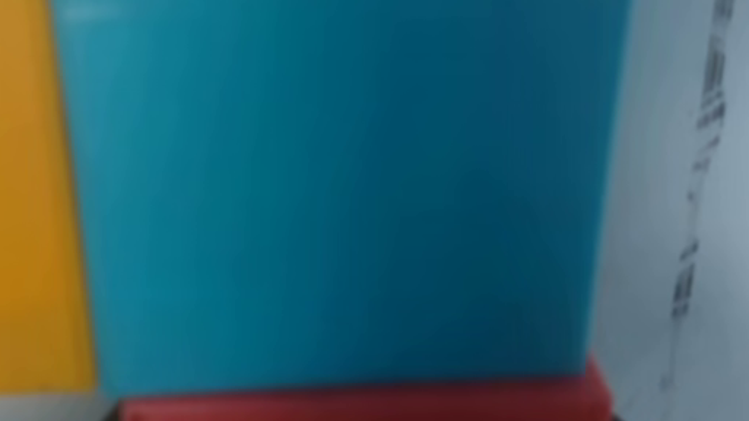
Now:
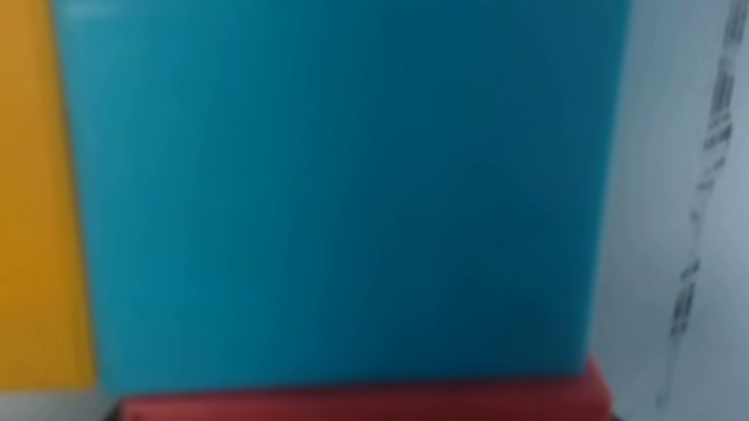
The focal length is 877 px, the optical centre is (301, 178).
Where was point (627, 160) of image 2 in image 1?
[620, 142]
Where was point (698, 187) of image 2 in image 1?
[694, 167]
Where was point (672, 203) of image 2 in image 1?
[668, 185]
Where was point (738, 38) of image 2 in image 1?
[727, 15]
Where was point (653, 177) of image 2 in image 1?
[647, 159]
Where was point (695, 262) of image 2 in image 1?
[694, 243]
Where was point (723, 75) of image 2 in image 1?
[714, 53]
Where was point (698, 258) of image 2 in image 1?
[696, 238]
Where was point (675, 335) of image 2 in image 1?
[676, 317]
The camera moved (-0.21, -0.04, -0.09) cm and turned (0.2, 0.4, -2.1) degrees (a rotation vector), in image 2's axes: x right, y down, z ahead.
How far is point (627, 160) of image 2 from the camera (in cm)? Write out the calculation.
In image 1: (620, 142)
Lens distortion: small
Corrected for the turn = (620, 142) rotated by (-0.2, -0.4, 2.1) degrees = (614, 157)
Disparity in x = 614 - 627 = -13 px
Pixels from centre = 614 - 301 = 313 px
Depth = (focal length * move right - pixels from centre * move ahead) / disparity = (877 * (-0.21) - 313 * (-0.09)) / (-13) = (-184.17 - (-28.17)) / (-13) = -156 / (-13) = 12.0 cm
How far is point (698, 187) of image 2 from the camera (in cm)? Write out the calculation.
In image 1: (694, 167)
Lens distortion: small
Corrected for the turn = (694, 167) rotated by (-0.2, -0.4, 2.1) degrees = (687, 184)
Disparity in x = 687 - 698 = -11 px
Pixels from centre = 687 - 301 = 386 px
Depth = (focal length * move right - pixels from centre * move ahead) / disparity = (877 * (-0.21) - 386 * (-0.09)) / (-11) = (-184.17 - (-34.74)) / (-11) = -149.43 / (-11) = 13.6 cm
